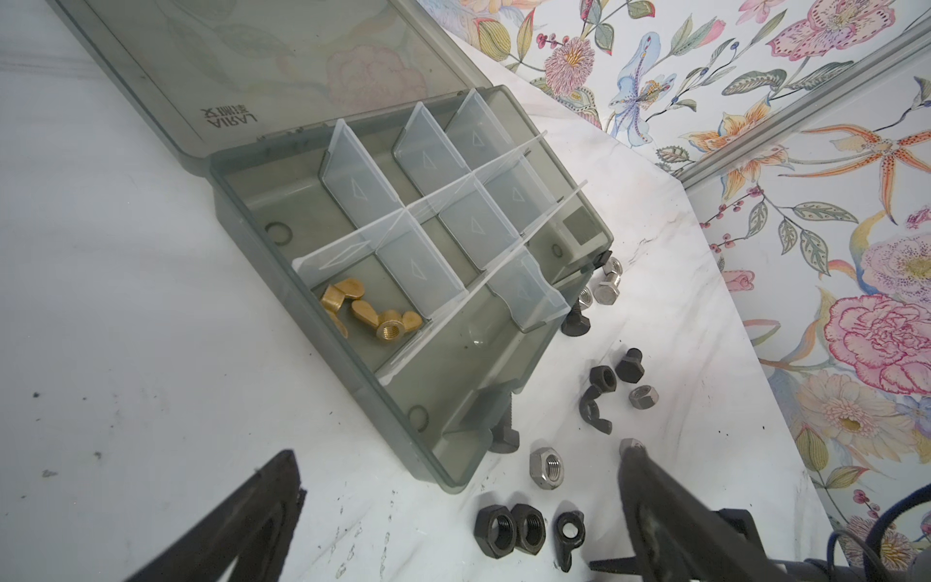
### Does sliding the silver nut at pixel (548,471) across to the silver bolt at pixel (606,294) bring it closer to the camera or take it farther from the camera?
Farther.

### To head to the silver nut, should the silver bolt move down or up in the image?
Down.

### Should the gripper move right or left so that it ends up closer to the silver nut?
Right.

### Should the silver bolt go left or right if it is to be horizontally centred in this photo?
Left.

